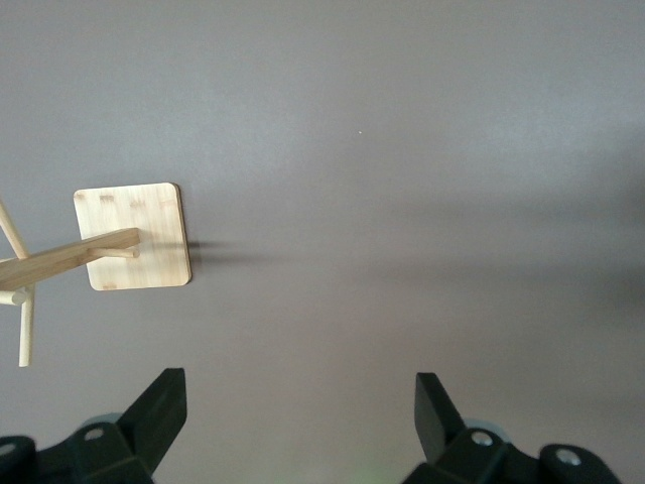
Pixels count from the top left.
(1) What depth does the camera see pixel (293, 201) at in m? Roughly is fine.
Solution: Somewhere near 0.59 m.
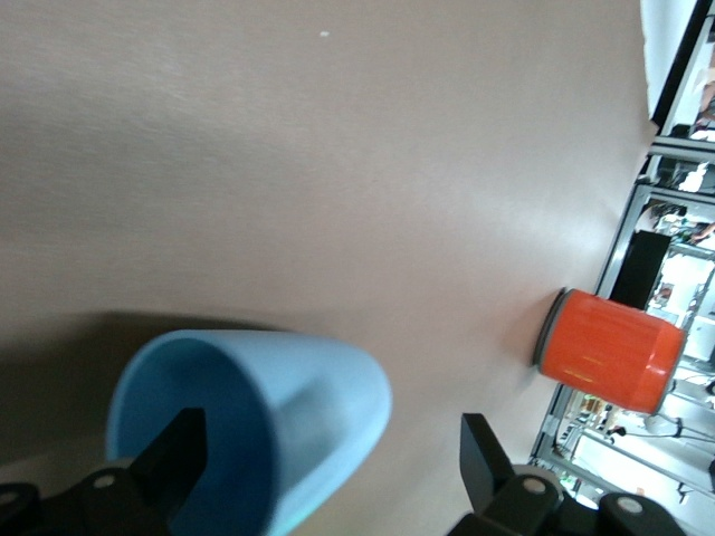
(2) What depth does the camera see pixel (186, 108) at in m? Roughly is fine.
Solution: Somewhere near 0.14 m.
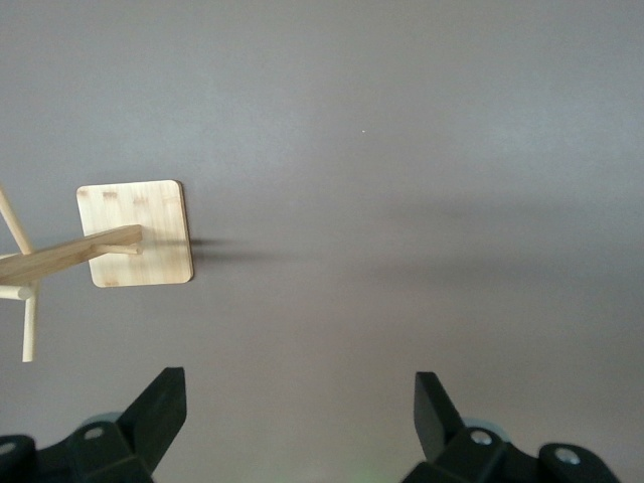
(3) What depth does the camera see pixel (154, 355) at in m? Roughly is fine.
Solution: Somewhere near 0.65 m.
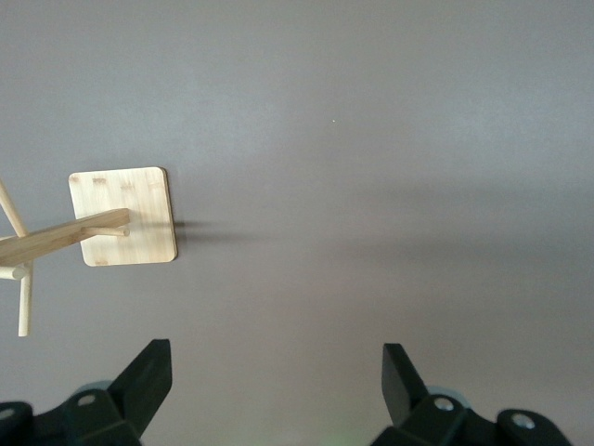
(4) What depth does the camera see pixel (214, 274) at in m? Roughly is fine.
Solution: Somewhere near 0.62 m.
